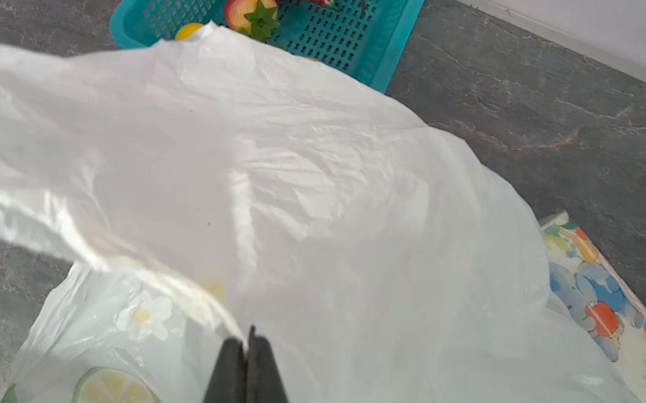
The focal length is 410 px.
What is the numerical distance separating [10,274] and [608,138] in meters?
0.623

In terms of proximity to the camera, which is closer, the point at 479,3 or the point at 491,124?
the point at 491,124

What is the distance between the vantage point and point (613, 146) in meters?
0.489

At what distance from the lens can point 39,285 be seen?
374mm

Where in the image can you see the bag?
[283,187]

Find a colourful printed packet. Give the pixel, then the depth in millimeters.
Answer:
[628,326], 369 millimeters

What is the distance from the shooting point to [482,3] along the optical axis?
1.743ft

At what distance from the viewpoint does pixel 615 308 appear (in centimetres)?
37.2

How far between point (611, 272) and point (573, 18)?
0.982 feet

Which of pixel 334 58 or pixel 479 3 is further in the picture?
pixel 479 3

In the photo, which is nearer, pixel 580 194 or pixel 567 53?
pixel 580 194

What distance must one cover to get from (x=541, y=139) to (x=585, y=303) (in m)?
0.176

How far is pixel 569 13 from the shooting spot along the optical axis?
0.522m

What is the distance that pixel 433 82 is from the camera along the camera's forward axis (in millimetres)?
490

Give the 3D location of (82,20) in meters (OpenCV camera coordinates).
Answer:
(-0.314, -0.220, 0.466)

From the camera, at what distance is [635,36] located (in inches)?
20.37

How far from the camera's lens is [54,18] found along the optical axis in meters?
0.462

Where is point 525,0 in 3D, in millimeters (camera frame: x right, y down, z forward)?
(242, -234, 529)

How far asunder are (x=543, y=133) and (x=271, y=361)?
476mm
